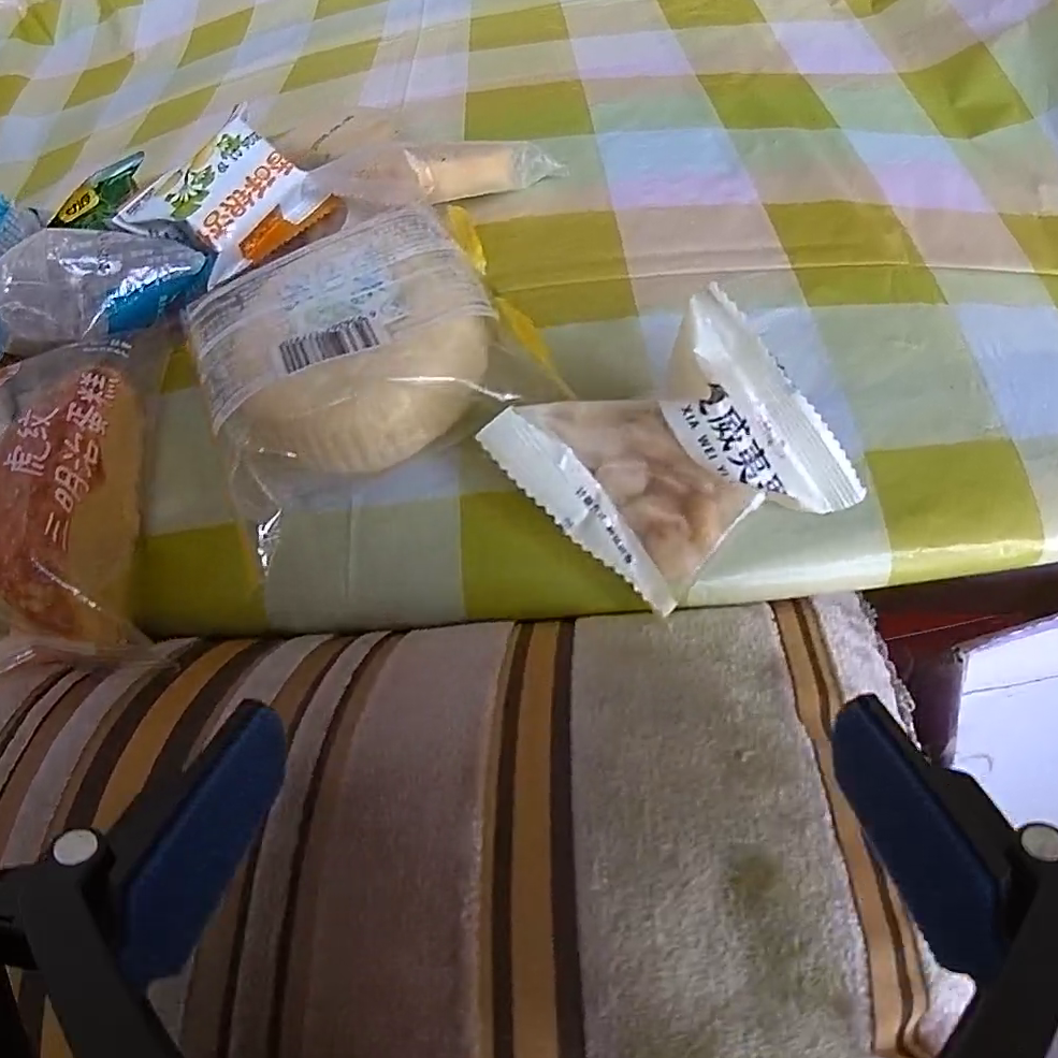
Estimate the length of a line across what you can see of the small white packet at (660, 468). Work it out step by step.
Actual size ≈ 6.2 cm
Edge pixels: (562, 529), (794, 387)
Size in the image = sqrt((794 - 562)^2 + (529 - 387)^2) = 272 px
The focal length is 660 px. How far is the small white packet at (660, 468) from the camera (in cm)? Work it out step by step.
Distance = focal length * actual size / size in the image = 660 * 6.2 / 272 = 15.0 cm
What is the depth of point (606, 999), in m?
0.085
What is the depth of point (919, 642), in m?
0.181
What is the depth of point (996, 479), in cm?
16.5
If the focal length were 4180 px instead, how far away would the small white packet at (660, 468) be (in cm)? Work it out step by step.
Distance = focal length * actual size / size in the image = 4180 * 6.2 / 272 = 95.3 cm
